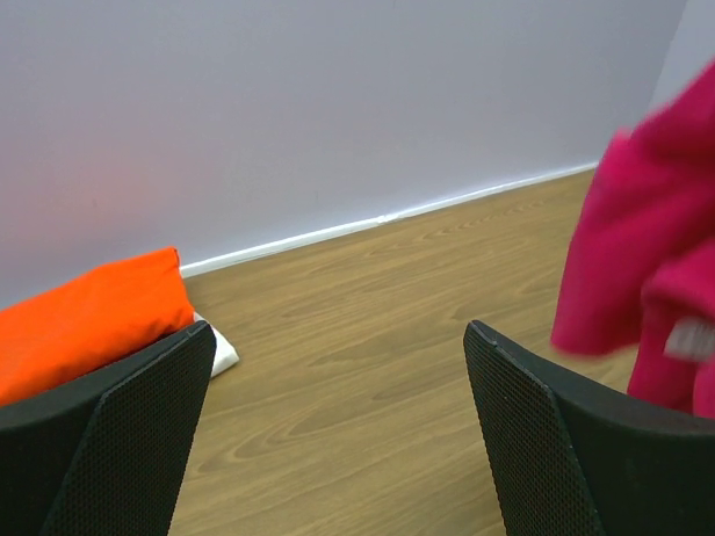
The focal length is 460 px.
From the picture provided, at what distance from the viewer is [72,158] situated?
1.827 ft

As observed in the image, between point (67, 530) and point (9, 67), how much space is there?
58.5 centimetres

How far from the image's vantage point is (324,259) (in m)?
0.690

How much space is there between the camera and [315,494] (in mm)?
411

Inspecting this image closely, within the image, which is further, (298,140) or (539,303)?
(298,140)

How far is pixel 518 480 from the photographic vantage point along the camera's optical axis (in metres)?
0.102

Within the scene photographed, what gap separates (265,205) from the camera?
2.277 ft

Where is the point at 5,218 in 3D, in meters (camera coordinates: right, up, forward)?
(-0.445, 0.062, 0.566)

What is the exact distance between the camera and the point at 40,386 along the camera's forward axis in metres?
0.424

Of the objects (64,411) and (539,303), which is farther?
(539,303)

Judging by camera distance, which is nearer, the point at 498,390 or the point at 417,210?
the point at 498,390

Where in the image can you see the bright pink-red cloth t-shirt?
(655, 246)

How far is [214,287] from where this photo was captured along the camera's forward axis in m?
0.650

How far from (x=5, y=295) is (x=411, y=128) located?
634mm

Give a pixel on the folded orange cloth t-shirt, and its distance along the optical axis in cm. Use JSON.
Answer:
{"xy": [74, 327], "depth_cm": 46.2}

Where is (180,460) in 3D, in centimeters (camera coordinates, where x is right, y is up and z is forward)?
(-4.8, -5.2, 12.2)

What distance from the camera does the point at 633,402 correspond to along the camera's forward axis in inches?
3.25

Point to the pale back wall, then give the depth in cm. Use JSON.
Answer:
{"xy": [330, 95], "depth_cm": 63.6}

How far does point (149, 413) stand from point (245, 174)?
587 millimetres

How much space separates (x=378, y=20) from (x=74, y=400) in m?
0.635
